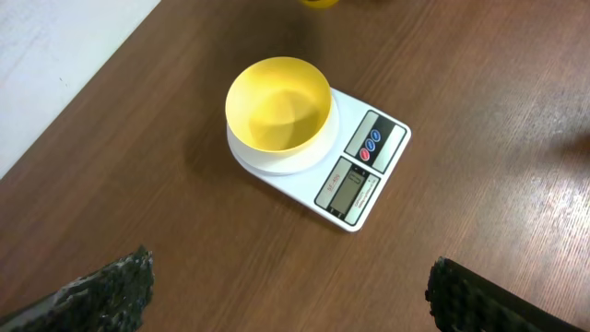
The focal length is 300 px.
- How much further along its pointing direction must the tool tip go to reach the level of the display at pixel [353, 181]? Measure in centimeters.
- 24.5 cm
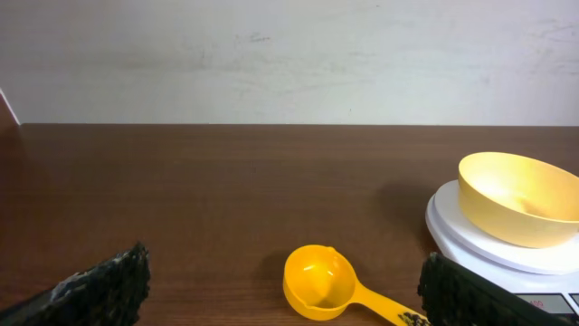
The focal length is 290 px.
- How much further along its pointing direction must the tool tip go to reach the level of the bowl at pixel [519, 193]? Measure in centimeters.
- 21.6 cm
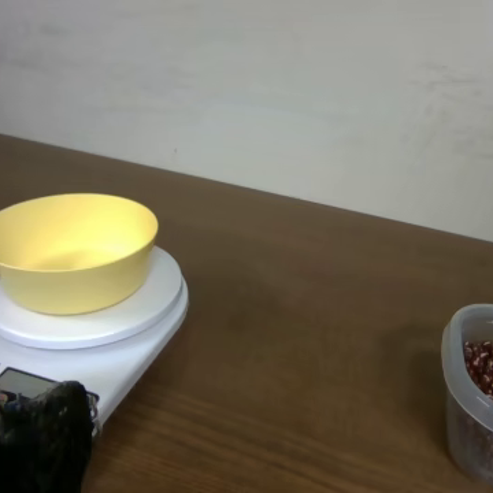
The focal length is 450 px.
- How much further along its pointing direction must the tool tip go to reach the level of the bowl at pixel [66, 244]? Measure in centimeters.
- 26.3 cm
